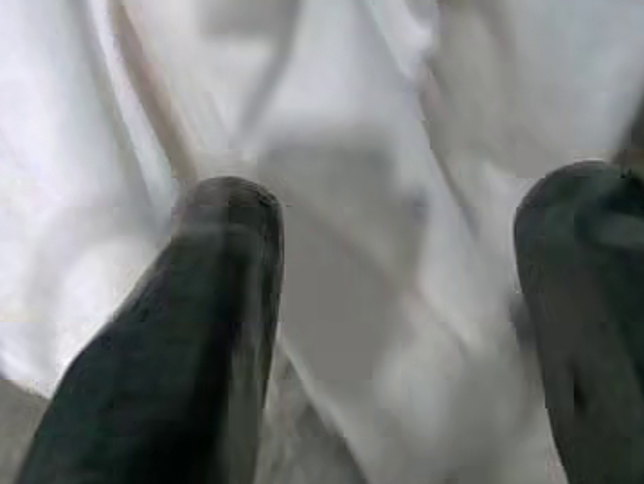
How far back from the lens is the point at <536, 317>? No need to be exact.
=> ~90mm.
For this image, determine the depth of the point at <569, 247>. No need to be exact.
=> ~81mm.
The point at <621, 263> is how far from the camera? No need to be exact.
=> ~73mm.
